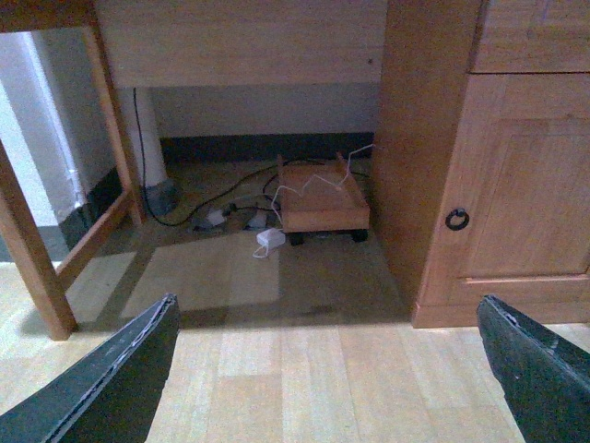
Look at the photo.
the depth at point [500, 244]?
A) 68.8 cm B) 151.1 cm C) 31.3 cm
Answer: A)
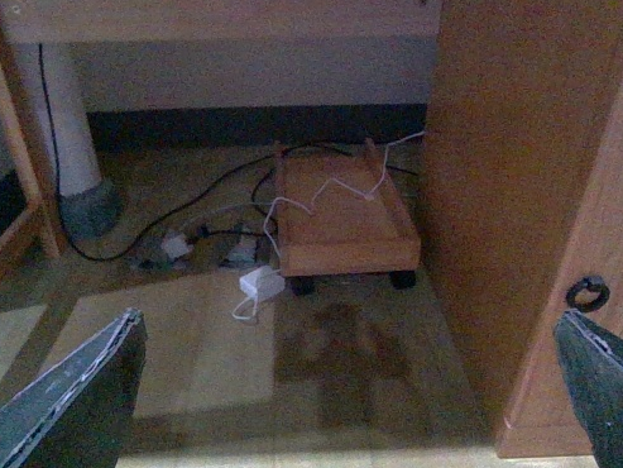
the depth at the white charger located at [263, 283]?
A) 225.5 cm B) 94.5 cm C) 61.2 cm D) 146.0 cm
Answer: B)
